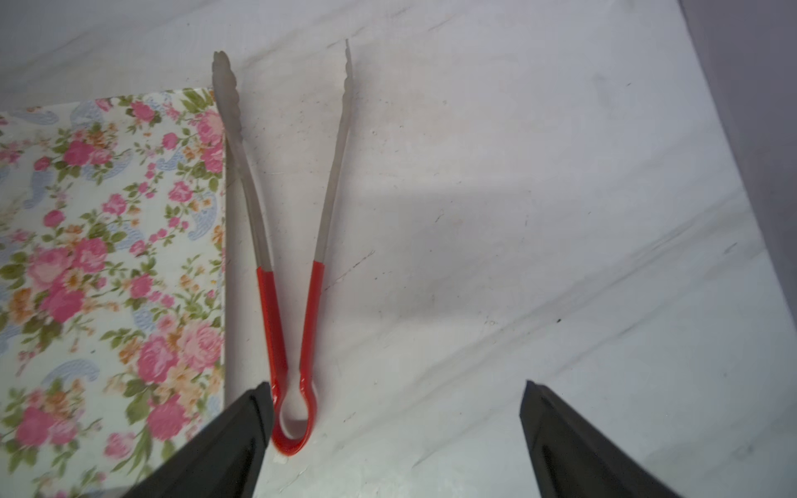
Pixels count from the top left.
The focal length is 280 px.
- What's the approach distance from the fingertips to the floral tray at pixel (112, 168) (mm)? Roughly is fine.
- approximately 182 mm
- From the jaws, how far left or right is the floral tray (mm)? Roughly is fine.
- 250 mm left
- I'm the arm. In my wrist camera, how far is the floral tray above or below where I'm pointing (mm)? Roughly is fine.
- 34 mm up
